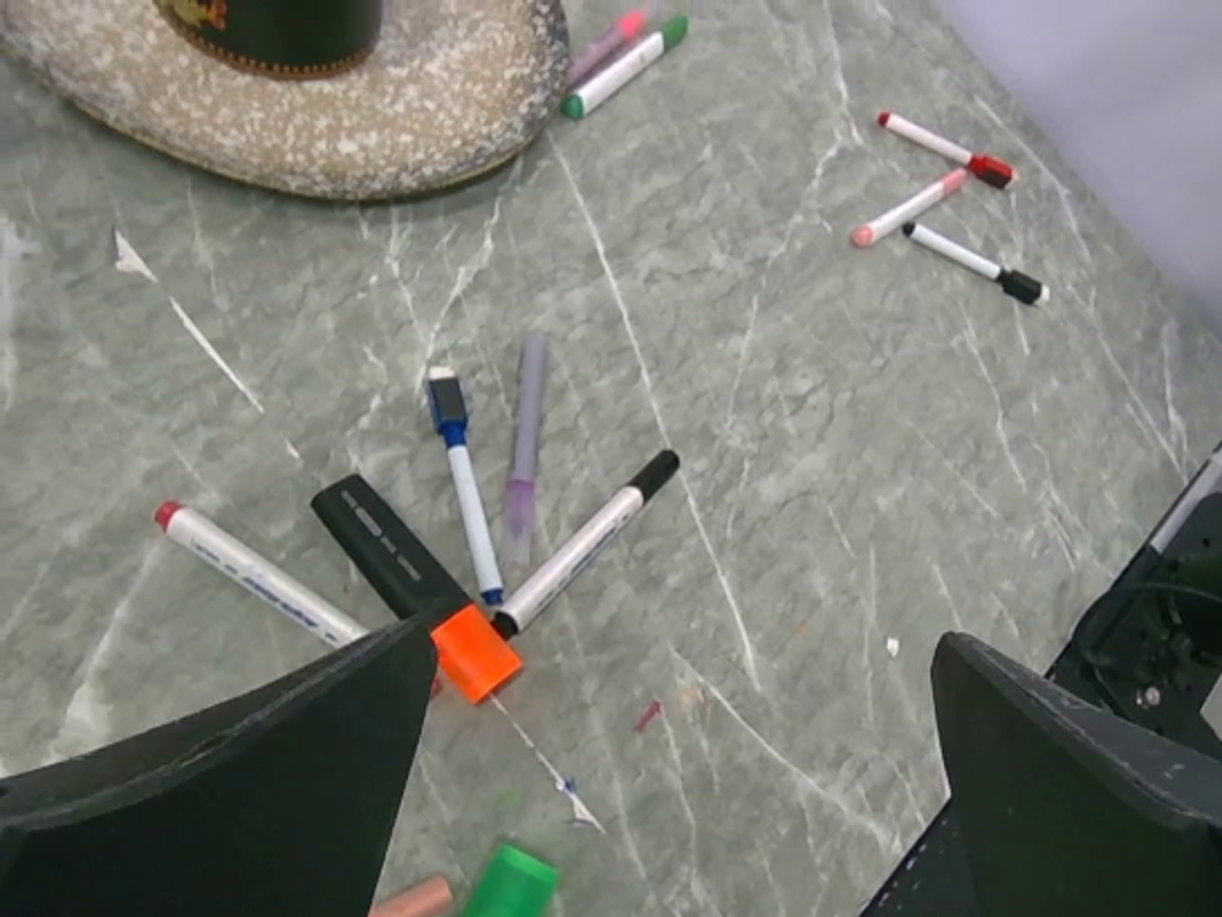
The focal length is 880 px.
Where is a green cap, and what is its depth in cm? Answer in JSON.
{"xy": [505, 909], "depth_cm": 32.0}
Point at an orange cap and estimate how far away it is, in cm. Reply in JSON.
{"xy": [480, 662], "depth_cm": 34.8}
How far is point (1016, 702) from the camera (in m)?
0.11
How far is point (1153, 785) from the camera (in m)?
0.08
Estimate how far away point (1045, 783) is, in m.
0.10
